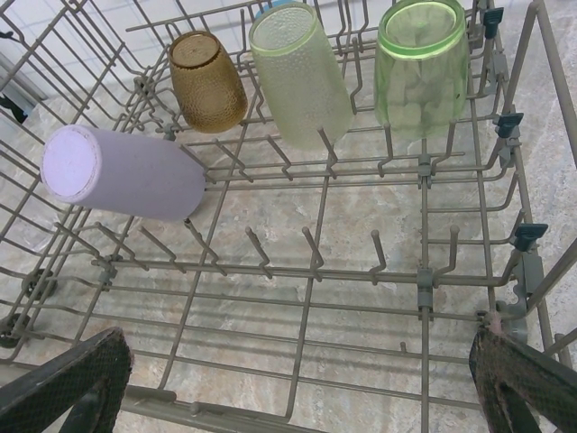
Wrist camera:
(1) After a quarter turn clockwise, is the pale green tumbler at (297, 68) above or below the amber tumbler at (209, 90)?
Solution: below
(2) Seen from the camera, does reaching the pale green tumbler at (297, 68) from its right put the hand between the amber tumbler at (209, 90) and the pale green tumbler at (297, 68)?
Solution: no
